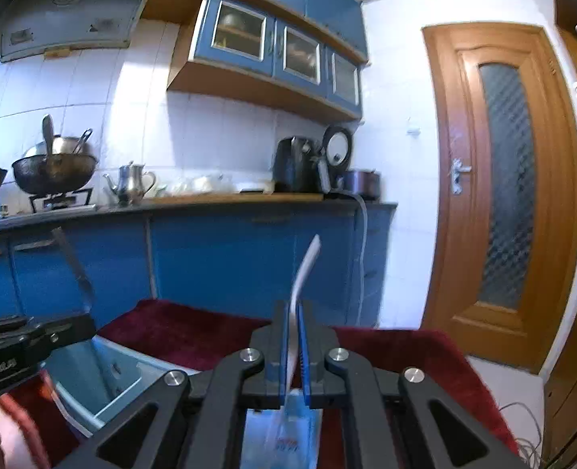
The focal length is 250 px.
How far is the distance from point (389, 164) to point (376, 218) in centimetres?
36.7

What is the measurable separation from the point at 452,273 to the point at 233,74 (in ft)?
4.55

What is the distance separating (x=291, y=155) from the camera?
1.08 meters

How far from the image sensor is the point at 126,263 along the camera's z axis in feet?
1.57

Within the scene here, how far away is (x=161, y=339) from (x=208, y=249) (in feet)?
1.10

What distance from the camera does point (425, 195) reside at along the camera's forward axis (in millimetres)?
1173

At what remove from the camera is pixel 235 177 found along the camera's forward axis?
3.949ft

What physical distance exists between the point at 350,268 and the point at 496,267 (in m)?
0.78

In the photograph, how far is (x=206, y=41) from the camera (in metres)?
0.67

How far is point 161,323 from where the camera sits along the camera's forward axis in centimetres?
35.5

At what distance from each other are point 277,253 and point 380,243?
726mm

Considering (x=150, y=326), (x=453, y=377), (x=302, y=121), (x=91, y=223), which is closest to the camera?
(x=453, y=377)

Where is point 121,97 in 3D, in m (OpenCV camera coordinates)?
(-0.716, -0.599, 0.751)

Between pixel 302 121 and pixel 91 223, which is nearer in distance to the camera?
pixel 91 223

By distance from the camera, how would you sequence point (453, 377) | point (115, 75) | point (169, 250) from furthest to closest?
point (115, 75) > point (169, 250) > point (453, 377)

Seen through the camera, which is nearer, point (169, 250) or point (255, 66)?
point (169, 250)

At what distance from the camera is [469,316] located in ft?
3.24

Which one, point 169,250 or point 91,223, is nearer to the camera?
point 91,223

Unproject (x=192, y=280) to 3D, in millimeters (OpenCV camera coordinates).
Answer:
(-252, 120, 602)

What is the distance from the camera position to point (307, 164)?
1.08 meters

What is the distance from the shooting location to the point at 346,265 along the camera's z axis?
107.4cm

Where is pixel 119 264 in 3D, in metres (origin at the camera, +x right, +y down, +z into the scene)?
(-0.390, 0.065, 0.467)

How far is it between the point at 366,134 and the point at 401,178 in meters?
0.36
